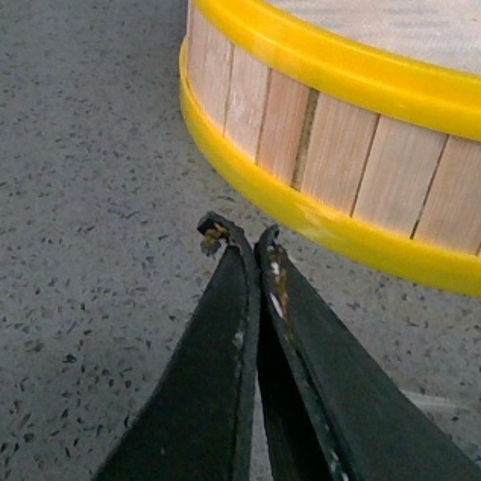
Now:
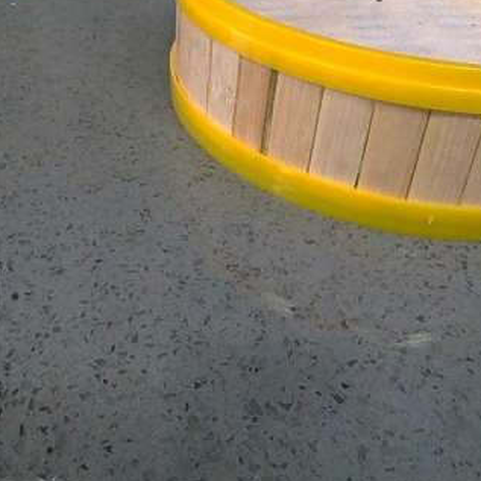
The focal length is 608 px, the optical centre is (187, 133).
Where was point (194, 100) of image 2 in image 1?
[209, 115]
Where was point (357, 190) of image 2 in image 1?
[414, 241]
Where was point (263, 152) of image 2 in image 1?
[294, 186]
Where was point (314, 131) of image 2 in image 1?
[364, 167]
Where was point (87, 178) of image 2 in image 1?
[77, 213]
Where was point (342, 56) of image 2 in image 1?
[407, 77]
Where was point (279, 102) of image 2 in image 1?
[319, 129]
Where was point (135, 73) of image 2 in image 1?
[138, 74]
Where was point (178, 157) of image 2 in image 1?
[188, 184]
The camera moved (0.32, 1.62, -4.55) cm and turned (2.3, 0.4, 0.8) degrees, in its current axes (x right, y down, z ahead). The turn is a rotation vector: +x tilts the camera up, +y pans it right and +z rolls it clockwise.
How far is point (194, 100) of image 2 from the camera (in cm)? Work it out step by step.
In image 1: (209, 115)
Lens distortion: small
With the camera's turn undone = (209, 115) rotated by (-2.3, -0.4, -0.8) degrees = (205, 139)
Parallax in y = 139 - 100 = 39 px
Pixels from centre = 139 - 133 = 6 px
Depth = (focal length · move down - pixels from centre · move ahead) / parallax = (608 · 1.62 - 6 · (-4.55)) / 39 = (984.96 - (-27.3)) / 39 = 1012.26 / 39 = 26.0 cm
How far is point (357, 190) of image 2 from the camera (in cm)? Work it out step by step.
In image 1: (414, 241)
Lens distortion: small
With the camera's turn undone = (414, 241) rotated by (-2.3, -0.4, -0.8) degrees = (413, 263)
Parallax in y = 263 - 190 = 73 px
Pixels from centre = 263 - 133 = 130 px
Depth = (focal length · move down - pixels from centre · move ahead) / parallax = (608 · 1.62 - 130 · (-4.55)) / 73 = (984.96 - (-591.5)) / 73 = 1576.46 / 73 = 21.6 cm
